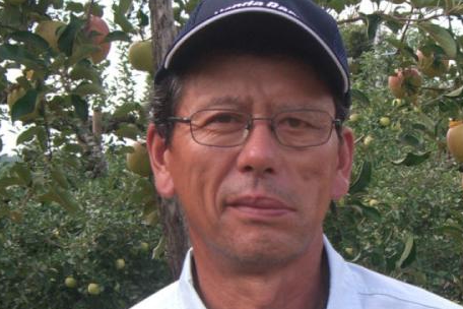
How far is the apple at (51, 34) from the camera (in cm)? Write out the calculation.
Edge pixels: (58, 21), (50, 47)
Actual size ≈ 4.9 cm
Size in the image = √((58 - 50)² + (47 - 21)²) = 27 px
Focal length ≈ 980 px
Depth = focal length × actual size / size in the image = 980 × 4.9 / 27 = 177.9 cm
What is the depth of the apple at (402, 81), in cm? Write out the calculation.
Edge pixels: (387, 82), (421, 82)
Actual size ≈ 7.1 cm
Size in the image = 421 - 387 = 34 px
Depth = focal length × actual size / size in the image = 980 × 7.1 / 34 = 204.6 cm
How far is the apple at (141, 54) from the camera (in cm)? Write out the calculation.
Edge pixels: (142, 39), (142, 72)
Actual size ≈ 6.7 cm
Size in the image = 72 - 39 = 33 px
Depth = focal length × actual size / size in the image = 980 × 6.7 / 33 = 199.0 cm
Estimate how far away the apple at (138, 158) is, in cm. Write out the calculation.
Edge pixels: (139, 142), (139, 176)
Actual size ≈ 6.4 cm
Size in the image = 176 - 142 = 34 px
Depth = focal length × actual size / size in the image = 980 × 6.4 / 34 = 184.5 cm
